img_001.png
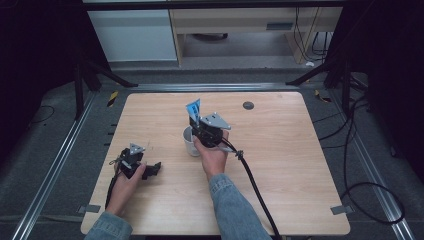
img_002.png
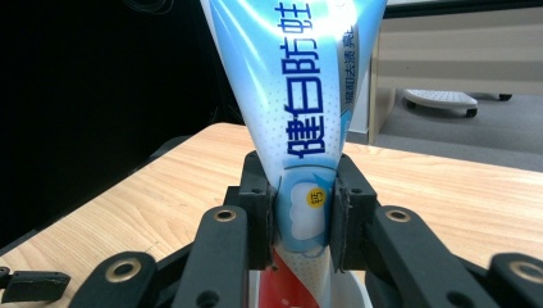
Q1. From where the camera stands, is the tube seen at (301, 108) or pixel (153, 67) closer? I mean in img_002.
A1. The nearer one is the tube seen at (301, 108).

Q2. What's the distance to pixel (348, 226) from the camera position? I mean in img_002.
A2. The camera is 3.0 inches from pixel (348, 226).

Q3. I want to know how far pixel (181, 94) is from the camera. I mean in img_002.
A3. About 61.0 inches.

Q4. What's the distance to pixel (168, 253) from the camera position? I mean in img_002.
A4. The camera is 10.8 inches from pixel (168, 253).

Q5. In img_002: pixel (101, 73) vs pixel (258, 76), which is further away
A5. Pixel (101, 73) is further away.

